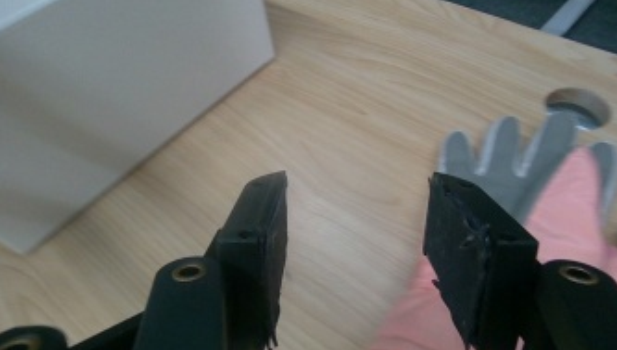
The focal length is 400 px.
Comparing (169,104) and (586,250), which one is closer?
(586,250)

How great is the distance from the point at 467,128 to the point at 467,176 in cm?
7.8

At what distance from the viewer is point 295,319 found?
0.253 m

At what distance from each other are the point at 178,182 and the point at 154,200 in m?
0.024

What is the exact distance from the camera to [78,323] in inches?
10.59

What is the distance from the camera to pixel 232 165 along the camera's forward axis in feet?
1.105

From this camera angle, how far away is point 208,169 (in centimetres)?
33.7

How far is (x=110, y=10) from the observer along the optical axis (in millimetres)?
268

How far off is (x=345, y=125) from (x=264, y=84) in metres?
0.098

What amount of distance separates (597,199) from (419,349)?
0.136m

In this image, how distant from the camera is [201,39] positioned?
1.096 feet

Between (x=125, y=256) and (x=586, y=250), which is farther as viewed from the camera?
(x=125, y=256)

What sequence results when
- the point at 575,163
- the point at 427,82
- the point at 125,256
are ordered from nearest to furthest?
the point at 575,163 → the point at 125,256 → the point at 427,82

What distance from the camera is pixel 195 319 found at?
58 millimetres

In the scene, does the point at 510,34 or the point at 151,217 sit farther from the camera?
the point at 510,34

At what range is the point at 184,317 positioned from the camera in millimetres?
59

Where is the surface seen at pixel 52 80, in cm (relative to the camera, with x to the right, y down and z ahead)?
(-16.3, -6.0, 26.2)

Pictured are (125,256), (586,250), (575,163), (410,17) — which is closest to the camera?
(586,250)

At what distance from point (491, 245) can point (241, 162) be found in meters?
0.281

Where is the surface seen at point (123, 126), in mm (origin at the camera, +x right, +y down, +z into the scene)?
(-144, -37, 318)

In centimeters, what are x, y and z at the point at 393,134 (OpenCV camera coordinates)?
(7.1, -3.4, 33.7)

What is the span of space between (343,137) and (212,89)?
12.8 cm

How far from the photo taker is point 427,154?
319 millimetres
